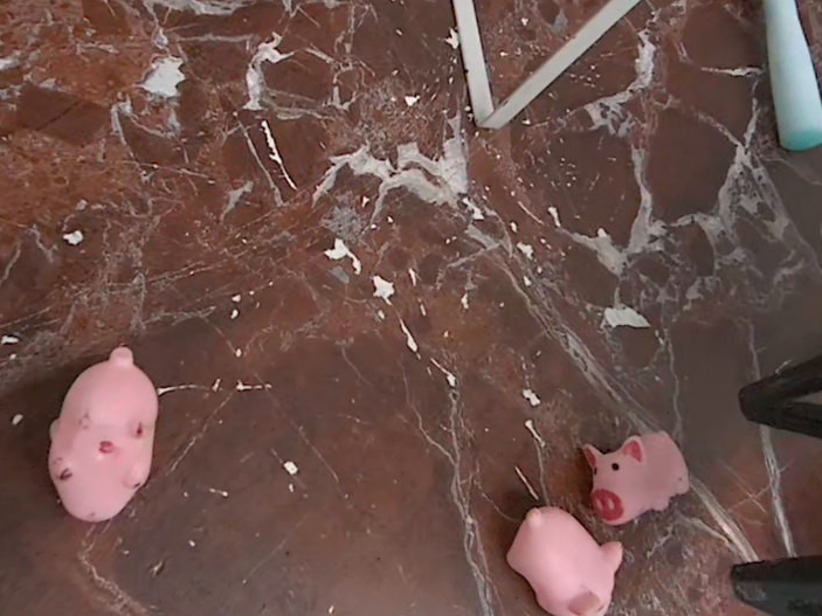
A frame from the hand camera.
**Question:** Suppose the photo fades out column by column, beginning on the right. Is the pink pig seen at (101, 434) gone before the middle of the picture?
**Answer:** no

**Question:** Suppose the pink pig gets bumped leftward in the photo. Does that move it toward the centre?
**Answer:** no

